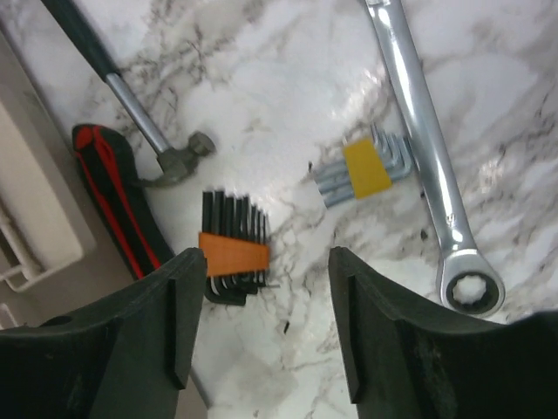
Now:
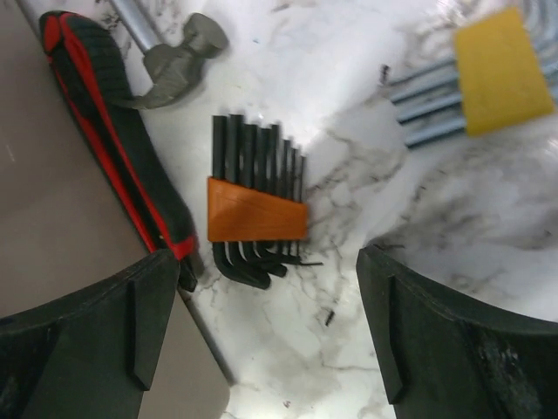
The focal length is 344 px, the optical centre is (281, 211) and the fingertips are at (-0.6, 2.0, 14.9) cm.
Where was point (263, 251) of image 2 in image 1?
[239, 280]
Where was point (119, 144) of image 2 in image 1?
[129, 211]
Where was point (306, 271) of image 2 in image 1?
[268, 294]
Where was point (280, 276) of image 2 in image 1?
[254, 294]
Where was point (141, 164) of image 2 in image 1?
[145, 225]
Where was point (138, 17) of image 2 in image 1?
[152, 130]
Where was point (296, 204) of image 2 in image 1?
[262, 246]
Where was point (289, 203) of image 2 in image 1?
[256, 245]
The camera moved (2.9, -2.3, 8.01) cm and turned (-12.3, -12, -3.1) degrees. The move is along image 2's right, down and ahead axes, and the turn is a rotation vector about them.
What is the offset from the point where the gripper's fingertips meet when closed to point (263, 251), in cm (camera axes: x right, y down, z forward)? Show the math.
Match in image 1: (239, 280)
Lens distortion: small
Corrected for the turn = (239, 280) rotated by (12.3, 12, 3.1) degrees = (310, 205)
Parallax in x = 310 - 263 = 47 px
Pixels from centre = 310 - 281 = 29 px
Depth = (focal length * move right - pixels from centre * move ahead) / parallax = (344 * 2.9 - 29 * 8.01) / 47 = (997.6 - 232.29) / 47 = 765.31 / 47 = 16.3 cm
Right of the camera = (x - centre x) * depth / focal length = (263 - 281) * 16.3 / 344 = -0.9 cm
Down from the camera = (y - centre y) * depth / focal length = (251 - 211) * 16.3 / 344 = 1.9 cm
Offset = (right, down, depth) - fingertips = (-0.9, 1.9, 16.3) - (-0.6, 2.0, 14.9) = (-0.3, -0.1, 1.4) cm
If I closed now, would that point be between the fingertips? maybe
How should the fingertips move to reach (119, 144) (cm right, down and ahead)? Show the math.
Match in image 1: (129, 211)
Lens distortion: small
Corrected for the turn = (129, 211) rotated by (12.3, 12, 3.1) degrees = (209, 132)
Parallax in x = 209 - 119 = 90 px
Pixels from centre = 209 - 281 = -72 px
Depth = (focal length * move right - pixels from centre * move ahead) / parallax = (344 * 2.9 - (-72) * 8.01) / 90 = (997.6 - (-576.72)) / 90 = 1574.32 / 90 = 17.5 cm
Right of the camera = (x - centre x) * depth / focal length = (119 - 281) * 17.5 / 344 = -8.2 cm
Down from the camera = (y - centre y) * depth / focal length = (144 - 211) * 17.5 / 344 = -3.4 cm
Offset = (right, down, depth) - fingertips = (-8.2, -3.4, 17.5) - (-0.6, 2.0, 14.9) = (-7.6, -5.4, 2.6) cm
If I closed now, would that point be between the fingertips? no
